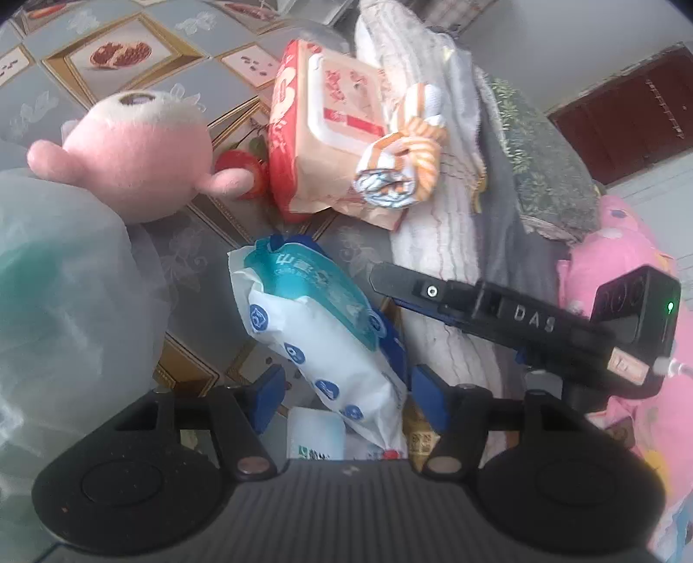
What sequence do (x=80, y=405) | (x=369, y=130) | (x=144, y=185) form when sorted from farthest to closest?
(x=369, y=130), (x=144, y=185), (x=80, y=405)

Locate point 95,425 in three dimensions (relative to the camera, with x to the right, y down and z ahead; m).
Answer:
(-0.107, 0.055, 0.098)

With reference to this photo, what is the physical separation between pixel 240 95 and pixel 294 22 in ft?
0.65

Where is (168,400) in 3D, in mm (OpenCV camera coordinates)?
(-53, 31, 81)

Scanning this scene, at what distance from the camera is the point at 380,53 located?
0.28 metres

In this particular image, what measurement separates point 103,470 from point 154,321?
10.7 centimetres

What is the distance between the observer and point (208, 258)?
204 millimetres

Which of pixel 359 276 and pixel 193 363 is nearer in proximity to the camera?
pixel 193 363

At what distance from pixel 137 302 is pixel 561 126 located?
115.26 inches

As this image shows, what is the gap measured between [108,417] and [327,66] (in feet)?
0.98

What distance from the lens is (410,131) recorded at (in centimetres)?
22.0

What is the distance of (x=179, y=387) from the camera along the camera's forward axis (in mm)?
174

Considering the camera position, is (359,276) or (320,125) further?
(359,276)

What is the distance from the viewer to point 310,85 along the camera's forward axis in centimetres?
21.9

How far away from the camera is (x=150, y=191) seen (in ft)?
0.43

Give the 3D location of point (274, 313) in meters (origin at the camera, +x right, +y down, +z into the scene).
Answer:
(-0.034, 0.008, 0.144)

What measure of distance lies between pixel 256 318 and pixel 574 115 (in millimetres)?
2911

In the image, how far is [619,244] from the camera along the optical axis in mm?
412

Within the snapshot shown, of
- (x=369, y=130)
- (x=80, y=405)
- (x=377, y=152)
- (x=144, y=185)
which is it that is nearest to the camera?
(x=80, y=405)

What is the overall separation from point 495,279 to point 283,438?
0.23 m

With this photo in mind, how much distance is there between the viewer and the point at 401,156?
0.22 metres

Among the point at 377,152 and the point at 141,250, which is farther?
the point at 377,152

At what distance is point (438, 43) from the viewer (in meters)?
0.36
